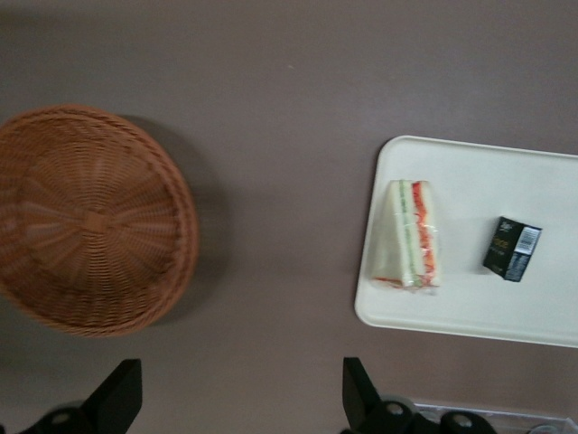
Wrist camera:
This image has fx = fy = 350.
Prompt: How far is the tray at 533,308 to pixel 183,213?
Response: The segment joining the tray at 533,308 and pixel 183,213 has a length of 500 mm.

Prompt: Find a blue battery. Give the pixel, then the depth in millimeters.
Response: I can't find the blue battery in this picture.

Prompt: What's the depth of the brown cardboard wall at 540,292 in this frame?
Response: I don't see any brown cardboard wall in this image.

